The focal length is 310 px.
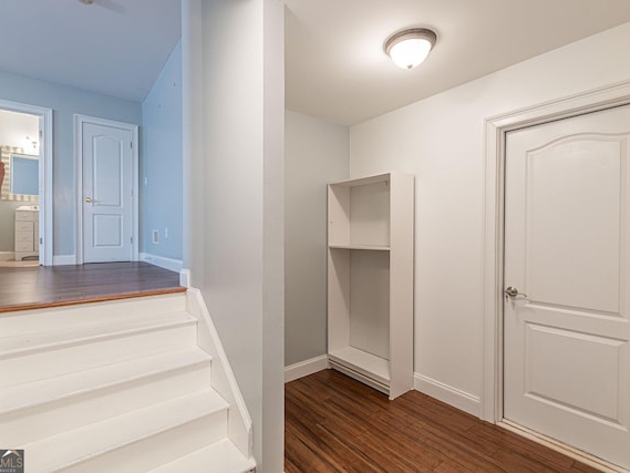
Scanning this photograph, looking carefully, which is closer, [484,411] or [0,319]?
[0,319]

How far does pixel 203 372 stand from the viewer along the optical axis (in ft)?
5.95

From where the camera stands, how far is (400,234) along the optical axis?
261 centimetres

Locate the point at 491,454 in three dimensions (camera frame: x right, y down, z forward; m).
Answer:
(1.04, 1.29, 1.88)

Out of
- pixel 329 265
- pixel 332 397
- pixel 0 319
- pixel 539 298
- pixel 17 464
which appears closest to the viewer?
pixel 17 464

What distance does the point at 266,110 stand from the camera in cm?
147

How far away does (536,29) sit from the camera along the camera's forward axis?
5.80 feet

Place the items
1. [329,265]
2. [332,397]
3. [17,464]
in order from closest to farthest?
[17,464], [332,397], [329,265]

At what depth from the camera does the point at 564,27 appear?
174 cm

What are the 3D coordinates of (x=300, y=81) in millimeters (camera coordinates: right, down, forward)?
(-114, -1193, 2396)

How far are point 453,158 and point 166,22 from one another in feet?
9.51

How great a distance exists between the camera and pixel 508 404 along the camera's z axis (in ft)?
7.17

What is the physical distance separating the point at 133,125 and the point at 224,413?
468 cm

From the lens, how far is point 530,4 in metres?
1.59

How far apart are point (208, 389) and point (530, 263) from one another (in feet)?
7.20

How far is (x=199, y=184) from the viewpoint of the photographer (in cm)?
209

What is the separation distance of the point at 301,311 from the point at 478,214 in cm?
172

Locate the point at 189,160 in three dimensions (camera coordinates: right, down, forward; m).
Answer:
(-0.86, -0.53, 2.13)

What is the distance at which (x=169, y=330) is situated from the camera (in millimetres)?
1911

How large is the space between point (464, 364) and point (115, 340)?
2.36m

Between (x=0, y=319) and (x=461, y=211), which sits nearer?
(x=0, y=319)

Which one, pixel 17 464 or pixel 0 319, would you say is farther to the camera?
pixel 0 319

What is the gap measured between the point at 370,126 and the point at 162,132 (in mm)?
2659
